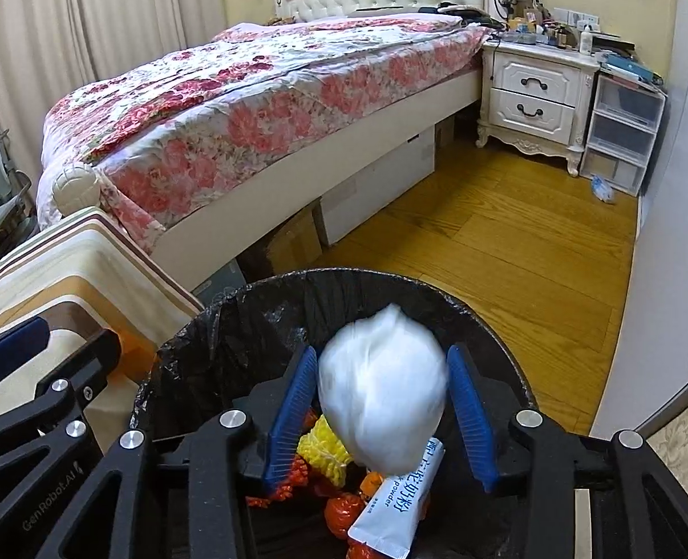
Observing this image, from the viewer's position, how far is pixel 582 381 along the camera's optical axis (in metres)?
0.701

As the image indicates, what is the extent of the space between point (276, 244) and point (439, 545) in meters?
0.876

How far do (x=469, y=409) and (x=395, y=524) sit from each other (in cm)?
17.5

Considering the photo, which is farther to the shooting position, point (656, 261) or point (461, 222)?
point (461, 222)

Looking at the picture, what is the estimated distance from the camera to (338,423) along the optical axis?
0.103m

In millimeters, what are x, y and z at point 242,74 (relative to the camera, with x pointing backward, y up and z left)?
(-714, 482, 255)

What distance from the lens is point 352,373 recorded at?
105 mm

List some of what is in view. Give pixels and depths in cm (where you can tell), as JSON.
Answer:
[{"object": "white powder sachet", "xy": [399, 507], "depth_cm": 20.4}, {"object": "yellow mesh wad", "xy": [325, 453]}]

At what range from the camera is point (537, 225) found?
3.713 ft

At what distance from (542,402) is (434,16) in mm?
1536

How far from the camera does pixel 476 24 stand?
1.228m

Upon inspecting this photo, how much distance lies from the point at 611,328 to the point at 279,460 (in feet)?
3.433

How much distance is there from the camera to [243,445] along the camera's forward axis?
0.072 metres

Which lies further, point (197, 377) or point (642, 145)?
point (642, 145)

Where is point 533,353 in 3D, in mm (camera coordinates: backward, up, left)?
(-793, -195, -478)

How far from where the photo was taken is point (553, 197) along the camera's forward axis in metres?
1.240

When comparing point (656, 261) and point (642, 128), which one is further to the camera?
point (642, 128)

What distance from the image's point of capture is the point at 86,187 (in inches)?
17.95
